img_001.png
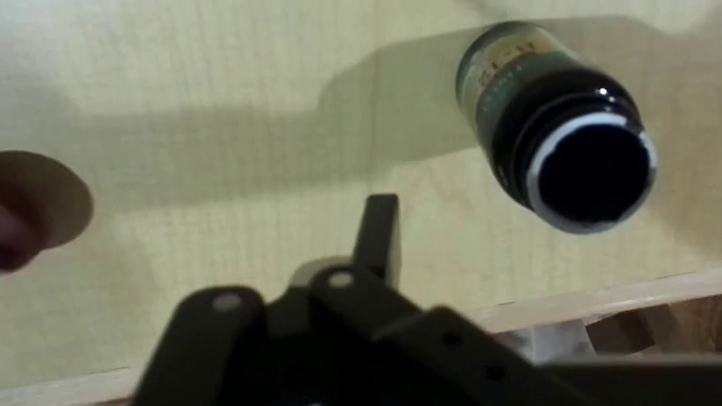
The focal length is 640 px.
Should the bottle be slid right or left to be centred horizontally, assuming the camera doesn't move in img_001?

left

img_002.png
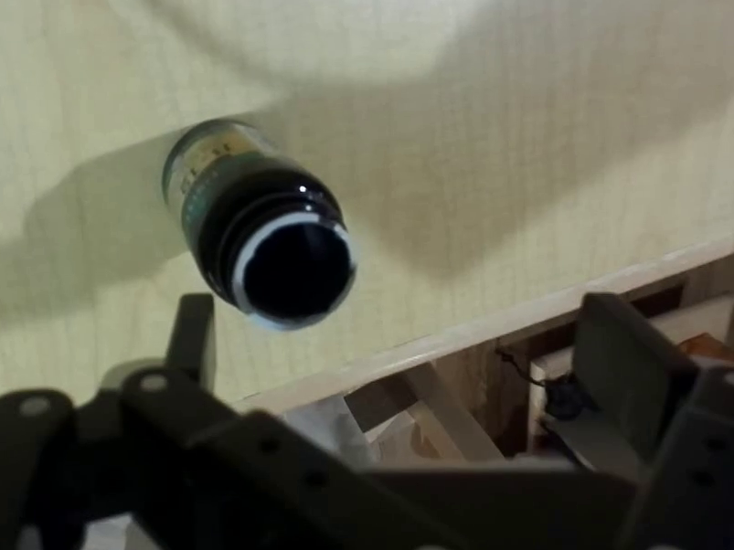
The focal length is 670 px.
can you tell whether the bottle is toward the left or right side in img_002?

left

